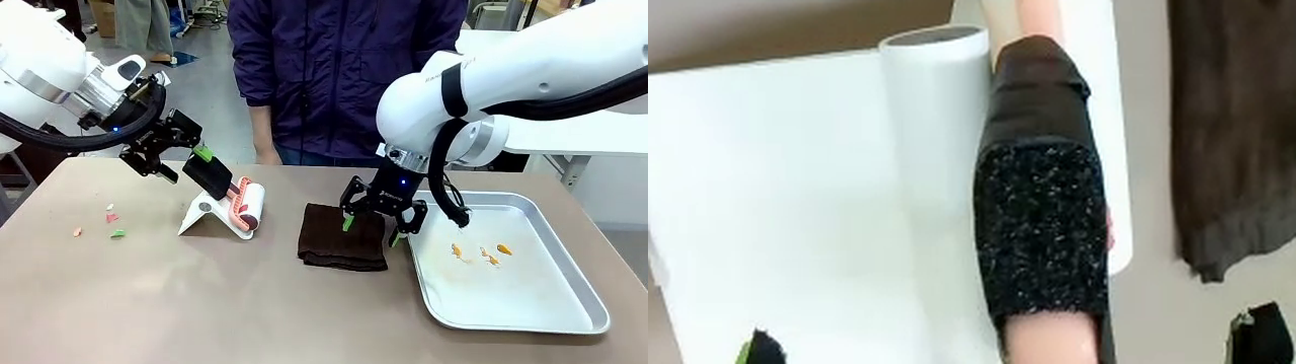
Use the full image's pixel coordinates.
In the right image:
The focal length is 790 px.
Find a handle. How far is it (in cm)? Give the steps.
Position in the image: (1046, 295)
Edge pixels: (976, 242), (1109, 231)
Size in the image = √((1109 − 976)² + (242 − 231)²) = 133 px
Real size ≈ 2.1 cm
Distance from the camera = focal length × real size ÷ size in the image = 790 × 2.1 ÷ 133 = 12.5 cm
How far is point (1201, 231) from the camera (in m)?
0.367
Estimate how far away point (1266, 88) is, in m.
0.388
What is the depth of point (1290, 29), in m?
0.396
